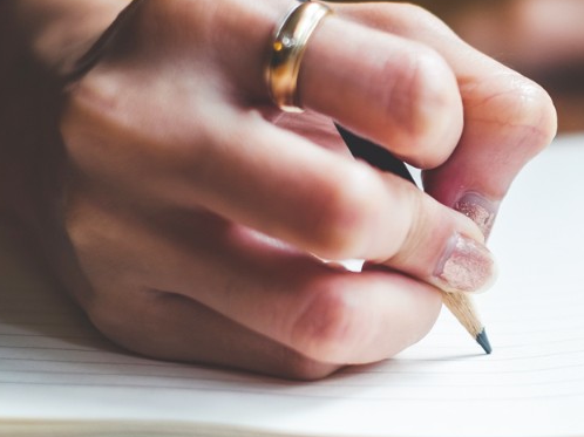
Before I go further, how long is the gold ring located at (x=291, y=53) (inches)? Reply in plain English.
That's around 0.7 inches.
camera to the gold ring located at (x=291, y=53) distance pls
In inches, please. Reply in plain English.
It's 9.1 inches away.
